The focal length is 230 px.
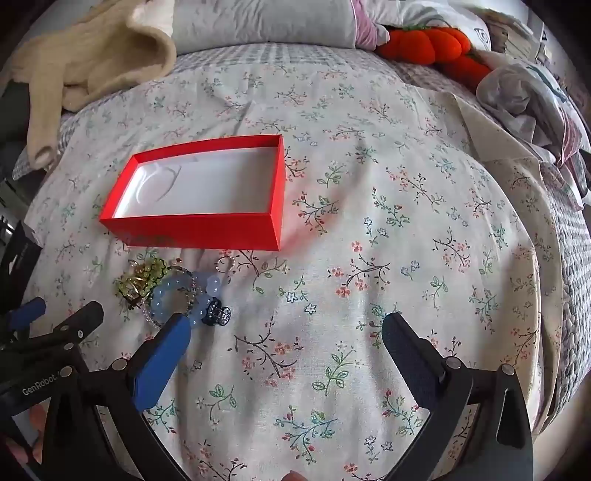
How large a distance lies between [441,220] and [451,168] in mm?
107

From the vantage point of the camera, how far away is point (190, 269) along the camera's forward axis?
20.4 cm

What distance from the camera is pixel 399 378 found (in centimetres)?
14.7

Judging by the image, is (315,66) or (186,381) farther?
(315,66)

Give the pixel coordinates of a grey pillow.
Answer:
(258,22)

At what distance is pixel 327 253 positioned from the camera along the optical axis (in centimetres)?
19.8

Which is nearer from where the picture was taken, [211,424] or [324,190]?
[211,424]

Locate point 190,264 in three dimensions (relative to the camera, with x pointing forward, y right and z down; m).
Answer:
(0.206, -0.096, 0.014)

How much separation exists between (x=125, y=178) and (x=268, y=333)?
22.4 centimetres

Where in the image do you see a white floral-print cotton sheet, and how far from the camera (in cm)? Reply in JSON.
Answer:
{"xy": [369, 259], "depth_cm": 20.1}

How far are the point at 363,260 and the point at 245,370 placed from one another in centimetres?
13.7

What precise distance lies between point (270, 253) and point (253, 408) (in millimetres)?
131

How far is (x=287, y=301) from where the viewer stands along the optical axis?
0.182 meters

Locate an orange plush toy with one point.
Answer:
(428,42)

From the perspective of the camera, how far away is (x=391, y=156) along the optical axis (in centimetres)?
25.7

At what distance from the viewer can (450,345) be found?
0.516ft

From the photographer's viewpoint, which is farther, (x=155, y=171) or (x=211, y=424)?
(x=155, y=171)

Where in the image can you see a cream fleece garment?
(92, 55)

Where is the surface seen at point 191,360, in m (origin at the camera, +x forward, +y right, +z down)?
(0.158, -0.080, 0.090)

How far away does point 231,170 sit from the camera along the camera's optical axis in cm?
19.9

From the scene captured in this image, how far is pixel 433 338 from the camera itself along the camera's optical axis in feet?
0.535
